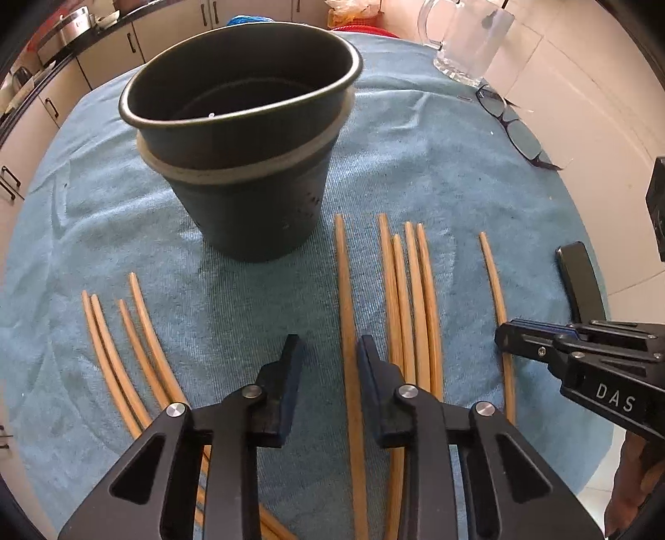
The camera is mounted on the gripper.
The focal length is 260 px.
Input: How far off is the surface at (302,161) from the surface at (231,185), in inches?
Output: about 0.9 in
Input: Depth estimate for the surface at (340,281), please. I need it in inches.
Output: about 5.5 in
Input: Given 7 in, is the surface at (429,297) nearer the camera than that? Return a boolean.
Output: true
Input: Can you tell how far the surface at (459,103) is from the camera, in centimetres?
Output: about 22.2 cm
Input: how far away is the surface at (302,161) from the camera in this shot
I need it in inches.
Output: about 2.9 in
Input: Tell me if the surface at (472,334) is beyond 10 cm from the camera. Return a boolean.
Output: true
